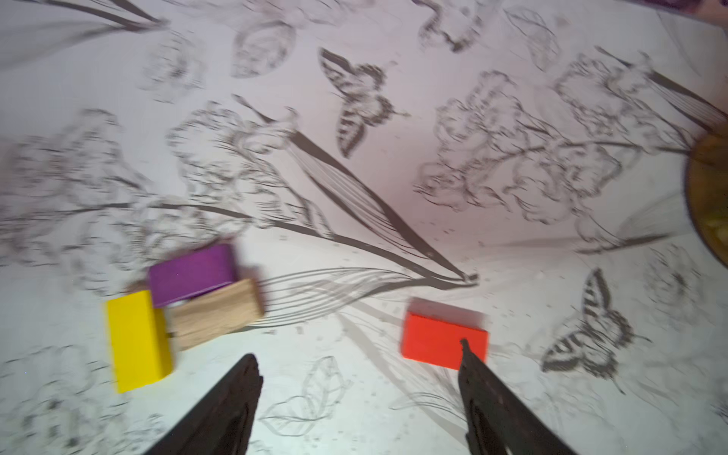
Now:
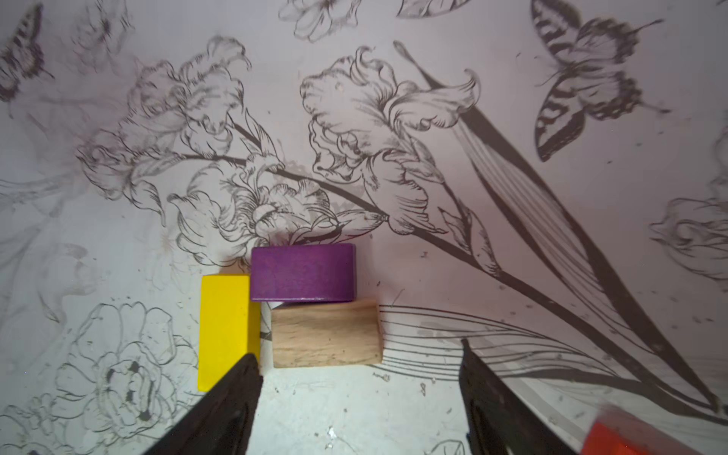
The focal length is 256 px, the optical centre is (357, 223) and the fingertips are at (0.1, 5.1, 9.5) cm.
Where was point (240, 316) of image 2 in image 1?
[144, 322]
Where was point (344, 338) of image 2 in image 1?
[230, 310]
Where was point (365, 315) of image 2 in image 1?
[242, 290]
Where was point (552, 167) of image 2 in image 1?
[352, 160]
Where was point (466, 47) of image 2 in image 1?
[285, 92]
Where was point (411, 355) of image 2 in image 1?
[287, 309]
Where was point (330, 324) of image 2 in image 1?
[217, 304]
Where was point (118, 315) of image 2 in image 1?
[29, 365]
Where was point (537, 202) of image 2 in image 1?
[347, 184]
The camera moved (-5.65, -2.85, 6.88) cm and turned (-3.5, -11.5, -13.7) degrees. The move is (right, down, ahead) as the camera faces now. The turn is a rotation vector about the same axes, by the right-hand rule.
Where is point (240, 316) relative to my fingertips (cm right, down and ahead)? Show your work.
Same point in image 1: (144, 322)
Lens distortion: small
With the camera's turn undone = (144, 322) rotated by (3.5, 11.5, 13.7) degrees = (209, 253)
Parallax in y = 253 - 316 = -63 px
Pixels from centre = 253 - 223 = 30 px
Depth = (focal length * move down - pixels from centre * move ahead) / parallax = (256 * (-2.85) - 30 * 6.88) / (-63) = (-729.6 - 206.4) / (-63) = -936 / (-63) = 14.9 cm
Right of the camera ~ -6.8 cm
Down from the camera ~ 5.0 cm
From the fingertips = (right, down, depth) - fingertips = (-6.8, 5.0, 14.9) - (0.1, 5.1, 9.5) = (-6.9, -0.1, 5.4) cm
Would the fingertips close on that exact spot? no
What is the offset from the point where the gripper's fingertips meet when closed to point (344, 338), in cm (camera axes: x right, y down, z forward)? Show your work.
Same point in image 1: (230, 310)
Lens distortion: small
With the camera's turn undone = (230, 310) rotated by (3.5, 11.5, 13.7) degrees = (277, 263)
Parallax in y = 263 - 338 = -75 px
Pixels from centre = 263 - 223 = 40 px
Depth = (focal length * move down - pixels from centre * move ahead) / parallax = (256 * (-2.85) - 40 * 6.88) / (-75) = (-729.6 - 275.2) / (-75) = -1004.8 / (-75) = 13.4 cm
Right of the camera ~ -0.7 cm
Down from the camera ~ 5.6 cm
From the fingertips = (right, down, depth) - fingertips = (-0.7, 5.6, 13.4) - (0.1, 5.1, 9.5) = (-0.8, 0.5, 3.9) cm
Would the fingertips close on that exact spot? no
